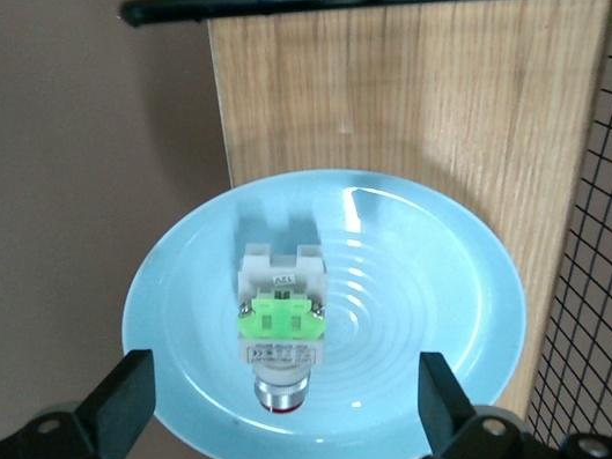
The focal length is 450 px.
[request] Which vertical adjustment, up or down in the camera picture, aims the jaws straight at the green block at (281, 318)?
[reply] Up
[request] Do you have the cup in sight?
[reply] No
